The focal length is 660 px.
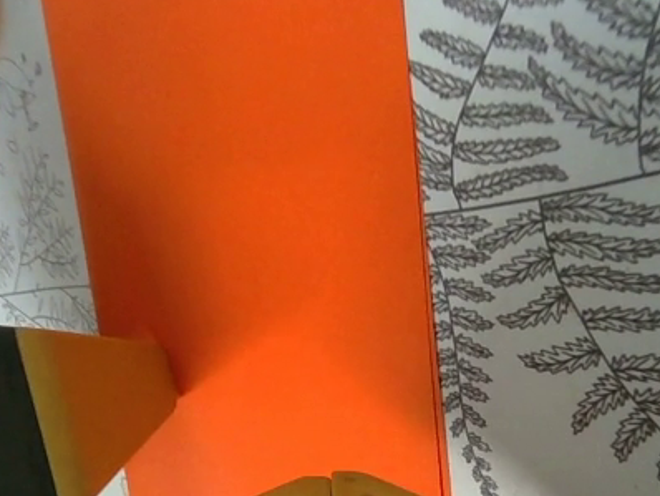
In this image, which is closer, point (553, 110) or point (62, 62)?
point (553, 110)

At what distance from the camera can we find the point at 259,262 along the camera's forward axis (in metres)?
0.125

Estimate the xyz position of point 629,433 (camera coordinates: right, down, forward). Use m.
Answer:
(0.038, 0.023, 0.081)

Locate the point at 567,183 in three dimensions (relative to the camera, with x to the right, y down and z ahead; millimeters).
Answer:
(29, -8, 80)

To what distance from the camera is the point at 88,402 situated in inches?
4.81

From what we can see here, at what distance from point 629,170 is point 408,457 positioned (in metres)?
0.059

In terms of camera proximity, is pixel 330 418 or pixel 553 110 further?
pixel 330 418

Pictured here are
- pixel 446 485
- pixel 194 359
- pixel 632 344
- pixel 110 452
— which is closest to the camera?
pixel 632 344

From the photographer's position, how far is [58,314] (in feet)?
0.667

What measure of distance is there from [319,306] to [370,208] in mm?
22

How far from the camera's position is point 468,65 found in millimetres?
87

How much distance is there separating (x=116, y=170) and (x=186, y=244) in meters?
0.031

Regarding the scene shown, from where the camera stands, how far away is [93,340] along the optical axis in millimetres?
128

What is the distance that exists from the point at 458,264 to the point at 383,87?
2.8 cm

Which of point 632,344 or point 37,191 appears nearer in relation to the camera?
point 632,344

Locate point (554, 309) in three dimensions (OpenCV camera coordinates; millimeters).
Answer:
(29, 8, 85)

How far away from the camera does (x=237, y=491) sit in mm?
149

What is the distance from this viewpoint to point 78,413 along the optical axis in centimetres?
11.9

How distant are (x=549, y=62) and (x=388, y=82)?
0.025m

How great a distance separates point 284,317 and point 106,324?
3.02 inches

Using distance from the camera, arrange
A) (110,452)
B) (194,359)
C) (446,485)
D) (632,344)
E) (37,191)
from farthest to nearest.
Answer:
1. (37,191)
2. (194,359)
3. (110,452)
4. (446,485)
5. (632,344)

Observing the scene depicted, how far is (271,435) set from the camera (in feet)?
0.442

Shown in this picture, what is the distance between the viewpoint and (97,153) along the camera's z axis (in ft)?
0.533
